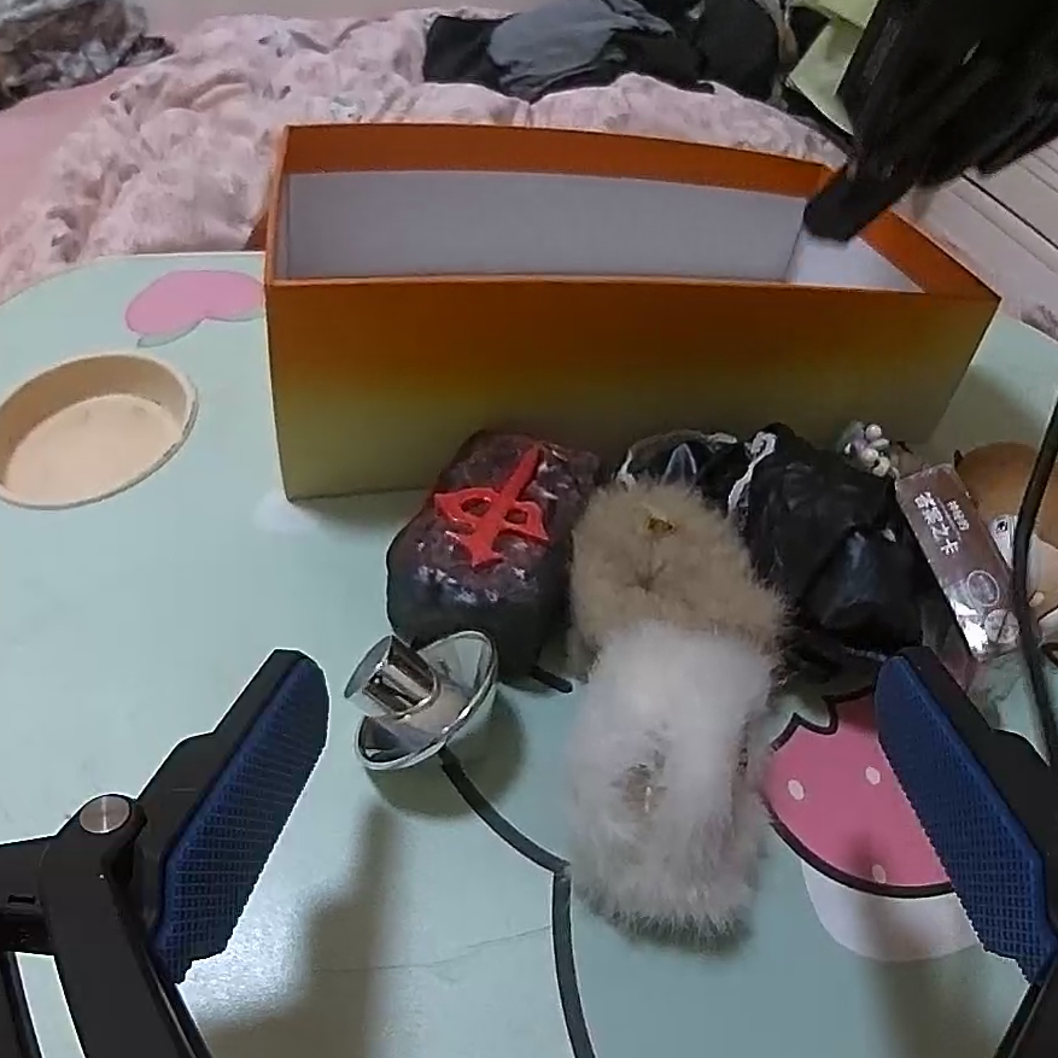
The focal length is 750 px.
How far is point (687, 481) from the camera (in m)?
0.19
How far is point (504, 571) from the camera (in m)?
0.16
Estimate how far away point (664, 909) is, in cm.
11.8
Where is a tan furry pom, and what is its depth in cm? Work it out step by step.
Location: (659, 555)
Endpoints: (574, 563), (753, 570)
Size in pixels = sqrt((753 - 574)^2 + (570 - 563)^2) = 179 px
Physical size: about 4.0 cm
Depth = focal length * physical size / size in pixels = 750 * 4.0 / 179 = 16.8 cm
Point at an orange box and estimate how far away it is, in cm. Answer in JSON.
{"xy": [605, 293], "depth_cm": 18.2}
